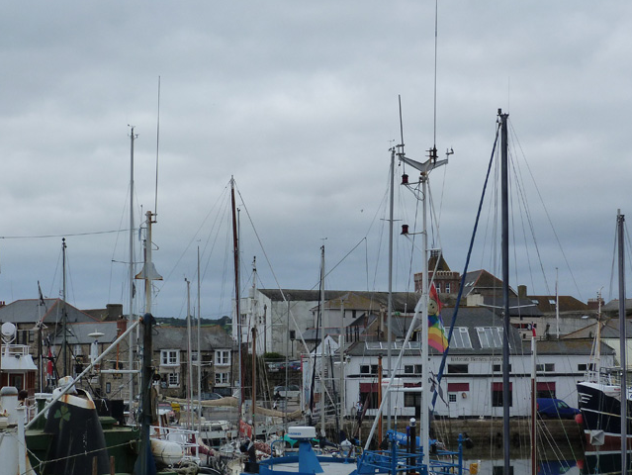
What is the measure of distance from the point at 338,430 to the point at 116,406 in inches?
735

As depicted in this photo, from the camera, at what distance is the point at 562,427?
201ft

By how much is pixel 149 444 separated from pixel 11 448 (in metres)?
3.03

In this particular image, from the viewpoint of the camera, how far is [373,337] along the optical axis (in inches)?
3058

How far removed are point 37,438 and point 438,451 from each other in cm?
1015

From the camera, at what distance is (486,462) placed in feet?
184

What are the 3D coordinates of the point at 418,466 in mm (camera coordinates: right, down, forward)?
(2167, 4825, 18066)

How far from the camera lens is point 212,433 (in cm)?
4791

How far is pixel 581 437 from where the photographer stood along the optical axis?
201 ft

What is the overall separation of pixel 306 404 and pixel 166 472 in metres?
40.6

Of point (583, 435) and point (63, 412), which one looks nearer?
point (63, 412)

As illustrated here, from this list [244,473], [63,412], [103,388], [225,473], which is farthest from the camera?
[103,388]

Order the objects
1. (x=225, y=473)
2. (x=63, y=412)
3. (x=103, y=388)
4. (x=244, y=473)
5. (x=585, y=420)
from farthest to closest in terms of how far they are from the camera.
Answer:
(x=103, y=388) → (x=585, y=420) → (x=225, y=473) → (x=244, y=473) → (x=63, y=412)

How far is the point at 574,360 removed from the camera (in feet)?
222

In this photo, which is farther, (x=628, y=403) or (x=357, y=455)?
(x=628, y=403)

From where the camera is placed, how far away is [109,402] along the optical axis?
2003cm

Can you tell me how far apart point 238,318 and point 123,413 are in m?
11.5

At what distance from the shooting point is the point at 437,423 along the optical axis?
191ft

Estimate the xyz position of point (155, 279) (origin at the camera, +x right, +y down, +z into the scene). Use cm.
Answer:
(-315, 83, 1686)

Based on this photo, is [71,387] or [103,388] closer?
[71,387]

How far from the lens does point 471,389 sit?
6446 centimetres

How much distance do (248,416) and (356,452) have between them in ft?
108

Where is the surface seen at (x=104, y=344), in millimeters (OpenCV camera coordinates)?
(-19128, 9700, 77004)
